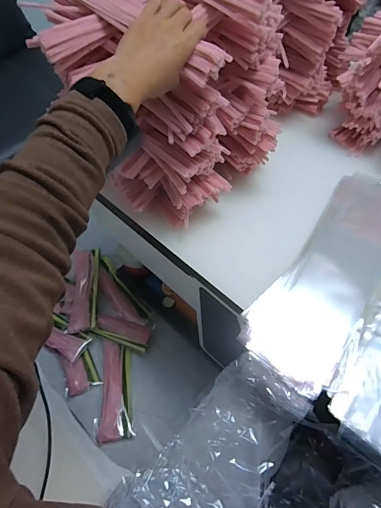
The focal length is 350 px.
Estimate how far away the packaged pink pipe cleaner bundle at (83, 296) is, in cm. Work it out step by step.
Endpoints: (87, 250), (80, 331)
Real span ≈ 26.4 cm
Apparent span = √((87 − 80)² + (331 − 250)²) = 81 px
Depth = focal length × real span / apparent span = 350 × 26.4 / 81 = 114.1 cm
